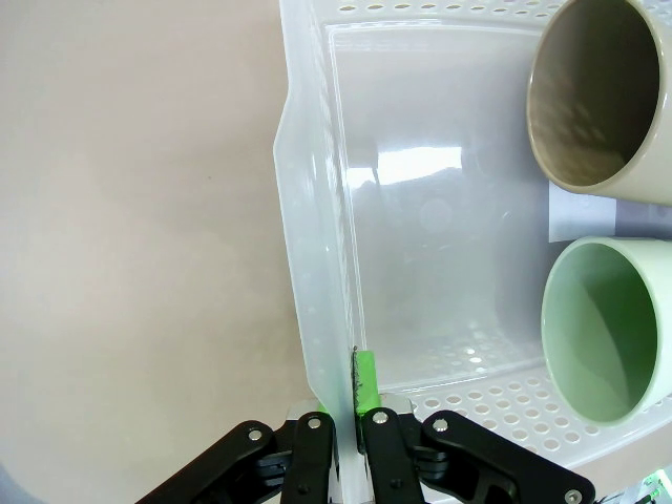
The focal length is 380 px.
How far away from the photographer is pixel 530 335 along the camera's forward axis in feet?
0.668

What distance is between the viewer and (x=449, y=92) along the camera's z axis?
0.174 m

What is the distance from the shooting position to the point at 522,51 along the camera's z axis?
0.165m

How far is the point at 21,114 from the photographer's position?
18.3 cm

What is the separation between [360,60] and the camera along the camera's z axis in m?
0.171

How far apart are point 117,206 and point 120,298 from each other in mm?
58

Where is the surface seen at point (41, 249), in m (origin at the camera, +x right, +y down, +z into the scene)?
(-0.201, -0.006, 0.206)

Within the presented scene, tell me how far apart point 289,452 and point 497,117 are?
17.8 cm

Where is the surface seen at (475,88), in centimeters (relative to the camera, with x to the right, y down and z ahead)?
(7.1, -8.6, 17.2)

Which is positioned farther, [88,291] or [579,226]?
[88,291]

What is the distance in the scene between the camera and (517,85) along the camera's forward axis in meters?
0.170

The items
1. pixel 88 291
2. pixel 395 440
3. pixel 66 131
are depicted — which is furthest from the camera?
pixel 88 291

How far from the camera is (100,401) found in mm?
234

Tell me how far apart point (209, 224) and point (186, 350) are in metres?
0.081

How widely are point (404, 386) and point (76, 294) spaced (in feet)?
0.720

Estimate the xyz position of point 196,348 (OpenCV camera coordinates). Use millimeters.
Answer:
(-83, 55, 215)

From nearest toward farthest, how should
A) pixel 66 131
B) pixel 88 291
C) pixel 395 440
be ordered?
pixel 395 440
pixel 66 131
pixel 88 291

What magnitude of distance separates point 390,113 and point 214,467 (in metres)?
0.166

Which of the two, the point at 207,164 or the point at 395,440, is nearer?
the point at 395,440

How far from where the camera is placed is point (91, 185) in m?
0.193

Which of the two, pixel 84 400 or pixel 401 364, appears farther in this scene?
pixel 84 400

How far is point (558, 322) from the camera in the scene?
18.0 centimetres

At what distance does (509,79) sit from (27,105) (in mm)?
299
